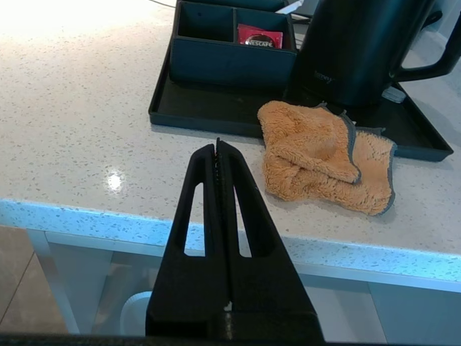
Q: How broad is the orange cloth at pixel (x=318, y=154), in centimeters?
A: approx. 11.6 cm
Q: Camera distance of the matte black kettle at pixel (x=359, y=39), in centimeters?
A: approx. 37.2 cm
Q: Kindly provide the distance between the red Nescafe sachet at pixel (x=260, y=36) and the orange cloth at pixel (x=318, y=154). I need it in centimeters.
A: approx. 23.2 cm
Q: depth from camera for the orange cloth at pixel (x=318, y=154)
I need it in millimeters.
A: approx. 285 mm
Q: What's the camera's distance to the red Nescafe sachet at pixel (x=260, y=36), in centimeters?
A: approx. 44.0 cm
